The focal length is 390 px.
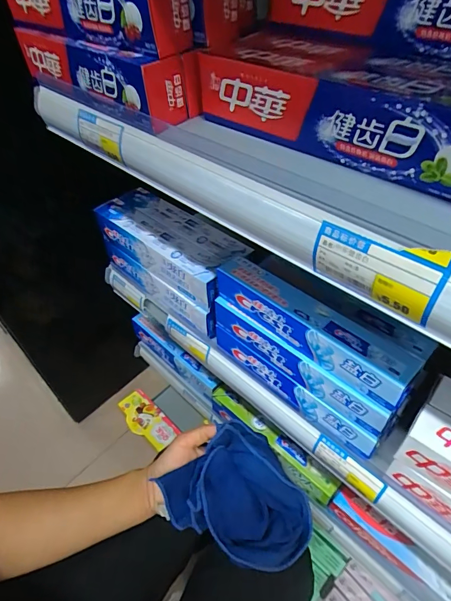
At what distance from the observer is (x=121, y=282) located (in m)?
0.572

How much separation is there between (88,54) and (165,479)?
0.431 m

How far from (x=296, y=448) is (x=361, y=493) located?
0.168 m

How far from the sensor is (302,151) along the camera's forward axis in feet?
0.891

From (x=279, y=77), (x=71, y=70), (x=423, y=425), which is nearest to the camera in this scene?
(x=279, y=77)

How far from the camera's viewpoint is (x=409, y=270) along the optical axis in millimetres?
199

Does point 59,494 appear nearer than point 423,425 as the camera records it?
No

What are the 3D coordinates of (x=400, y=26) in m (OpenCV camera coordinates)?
(0.113, -0.177, 0.252)

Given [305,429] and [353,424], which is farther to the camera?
[305,429]

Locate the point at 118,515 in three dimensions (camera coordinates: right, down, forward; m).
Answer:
(-0.120, 0.242, 0.438)

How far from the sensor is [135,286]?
0.552 metres

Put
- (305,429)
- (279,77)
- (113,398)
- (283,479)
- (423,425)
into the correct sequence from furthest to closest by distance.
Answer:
(113,398) > (283,479) > (305,429) > (423,425) > (279,77)

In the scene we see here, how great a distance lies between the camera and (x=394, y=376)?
0.977 feet

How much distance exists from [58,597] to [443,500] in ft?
1.496

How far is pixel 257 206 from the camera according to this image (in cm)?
25.1

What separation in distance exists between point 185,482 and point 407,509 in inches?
9.49

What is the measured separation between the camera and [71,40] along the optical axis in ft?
1.062

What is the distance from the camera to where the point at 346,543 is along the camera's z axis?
0.516 metres

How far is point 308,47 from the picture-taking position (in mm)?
283

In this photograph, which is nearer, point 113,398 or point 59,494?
point 59,494

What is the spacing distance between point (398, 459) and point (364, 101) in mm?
273

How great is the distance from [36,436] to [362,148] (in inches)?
43.68

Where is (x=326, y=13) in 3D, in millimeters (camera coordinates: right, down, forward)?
(73, -209, 284)
